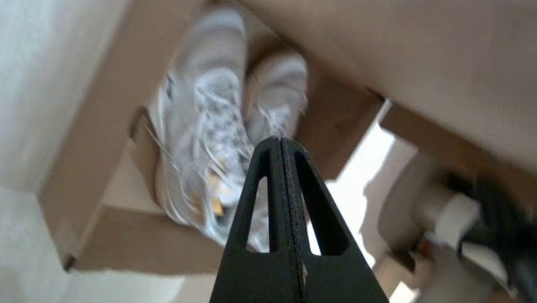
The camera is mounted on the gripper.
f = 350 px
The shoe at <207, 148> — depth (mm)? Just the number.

394

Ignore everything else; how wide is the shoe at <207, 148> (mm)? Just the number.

103

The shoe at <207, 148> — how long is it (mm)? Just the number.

245

